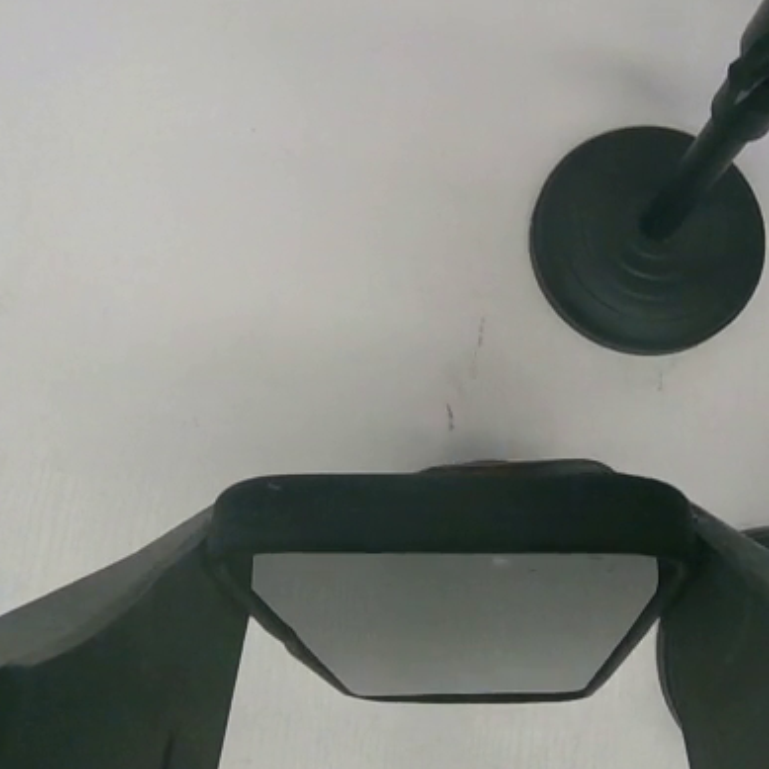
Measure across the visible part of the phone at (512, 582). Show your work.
True size ≈ 6.9 cm
Edge pixels: (232, 582), (681, 582)
Apparent size = 681 − 232 = 449 px
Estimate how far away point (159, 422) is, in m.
0.353
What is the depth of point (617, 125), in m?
0.384
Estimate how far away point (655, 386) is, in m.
0.364
